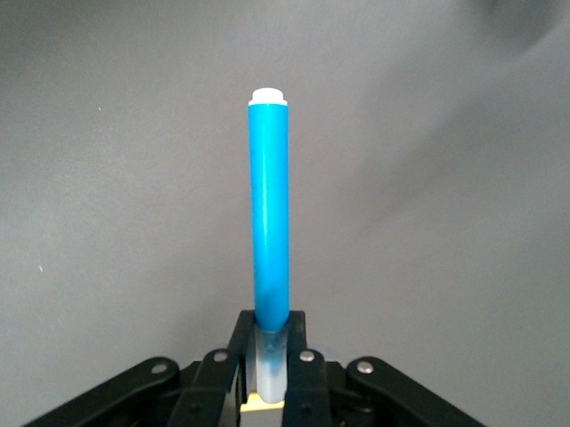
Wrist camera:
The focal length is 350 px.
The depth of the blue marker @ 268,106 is 12.1 cm.
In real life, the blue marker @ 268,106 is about 13.2 cm long.
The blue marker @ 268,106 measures 1.4 cm across.
